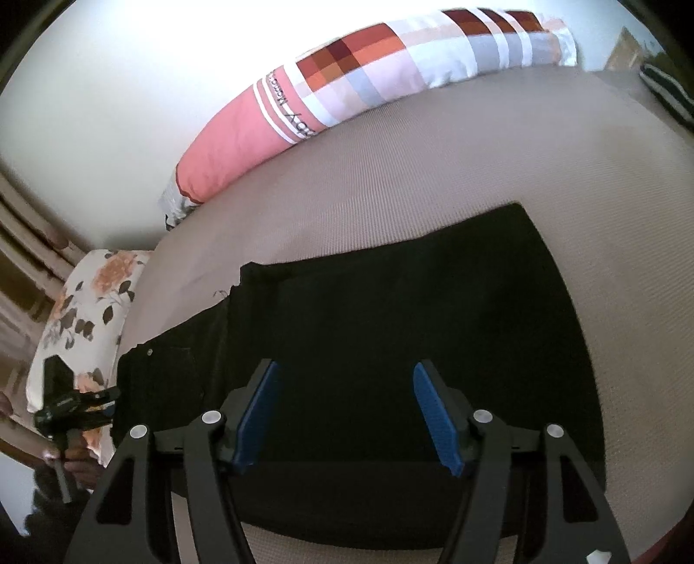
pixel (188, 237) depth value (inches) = 20
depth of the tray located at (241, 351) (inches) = no tray in view
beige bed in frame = yes
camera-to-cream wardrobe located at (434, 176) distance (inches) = no cream wardrobe visible
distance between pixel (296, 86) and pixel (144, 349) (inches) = 18
